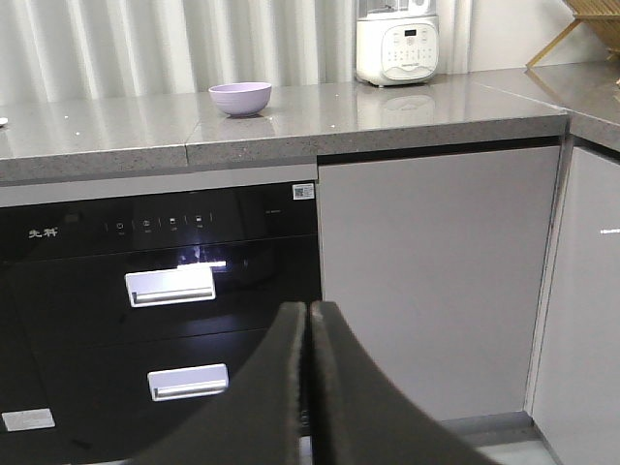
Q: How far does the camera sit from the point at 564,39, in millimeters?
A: 1438 millimeters.
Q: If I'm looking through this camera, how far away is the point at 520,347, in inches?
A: 43.9 inches.
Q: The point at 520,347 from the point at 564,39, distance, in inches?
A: 36.6 inches.
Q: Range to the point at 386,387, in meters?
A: 0.080 meters.
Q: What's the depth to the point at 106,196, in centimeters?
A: 86.3 centimeters.
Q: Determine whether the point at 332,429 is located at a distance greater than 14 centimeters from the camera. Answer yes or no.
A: No.
